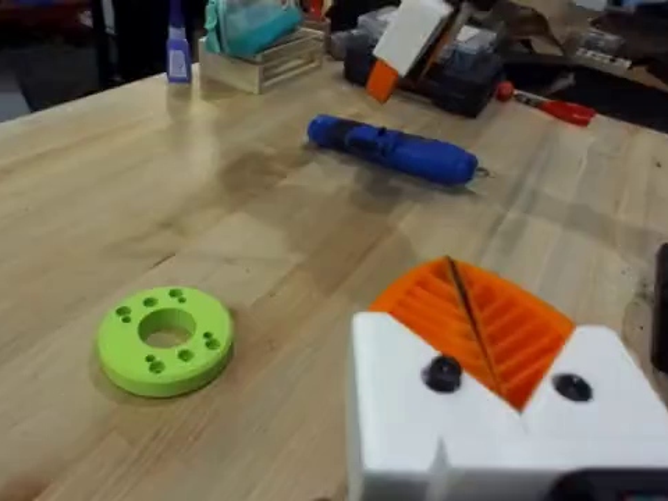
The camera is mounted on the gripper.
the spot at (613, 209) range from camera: 0.62 m
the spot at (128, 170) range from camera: 0.54 m
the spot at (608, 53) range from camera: 1.08 m
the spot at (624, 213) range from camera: 0.62 m
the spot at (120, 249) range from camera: 0.44 m
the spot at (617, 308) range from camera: 0.47 m
